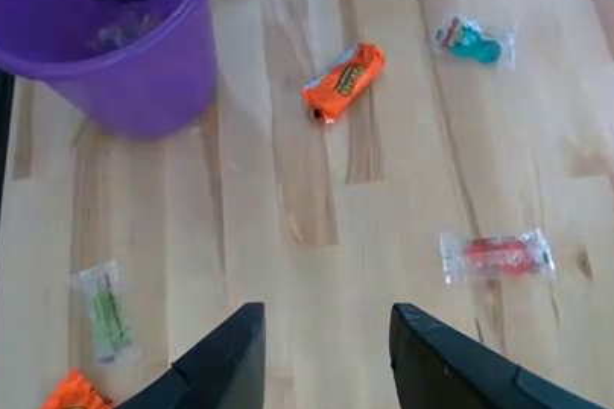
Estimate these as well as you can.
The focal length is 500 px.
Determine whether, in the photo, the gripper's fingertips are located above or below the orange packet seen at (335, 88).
below
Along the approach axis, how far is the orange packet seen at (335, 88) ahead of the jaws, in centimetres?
32.2 cm
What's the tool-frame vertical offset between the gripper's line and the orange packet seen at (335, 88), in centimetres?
up by 3.8 cm
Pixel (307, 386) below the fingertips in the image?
yes
